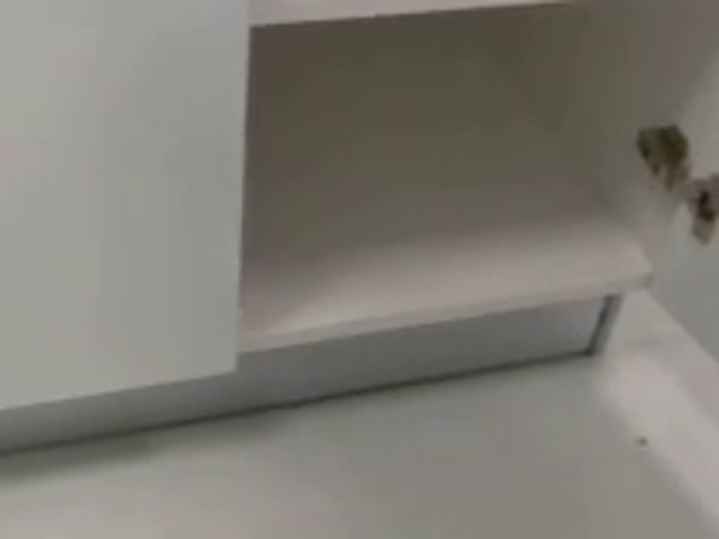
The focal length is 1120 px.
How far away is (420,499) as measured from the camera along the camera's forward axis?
87.1cm

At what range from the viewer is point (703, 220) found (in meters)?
0.855

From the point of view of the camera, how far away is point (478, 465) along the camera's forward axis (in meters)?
0.902

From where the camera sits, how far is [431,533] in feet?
2.795

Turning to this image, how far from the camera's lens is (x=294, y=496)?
2.820 feet

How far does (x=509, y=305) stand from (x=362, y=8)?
0.305 meters

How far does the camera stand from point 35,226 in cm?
67.6

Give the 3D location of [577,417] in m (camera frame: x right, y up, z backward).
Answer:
(0.181, -0.125, -0.949)

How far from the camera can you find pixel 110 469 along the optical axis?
0.857 metres

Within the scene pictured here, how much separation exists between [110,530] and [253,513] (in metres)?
0.106

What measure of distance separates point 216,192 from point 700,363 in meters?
0.515

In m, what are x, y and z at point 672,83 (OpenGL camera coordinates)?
(0.239, 0.141, -0.860)

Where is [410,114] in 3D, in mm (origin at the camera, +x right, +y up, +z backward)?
(45, 140, -1020)

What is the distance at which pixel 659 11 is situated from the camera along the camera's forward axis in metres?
0.861

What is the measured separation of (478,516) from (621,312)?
243 millimetres

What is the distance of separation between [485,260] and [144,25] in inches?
15.37

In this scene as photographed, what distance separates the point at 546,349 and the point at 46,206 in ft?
1.600

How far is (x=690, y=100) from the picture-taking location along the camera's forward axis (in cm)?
84.7
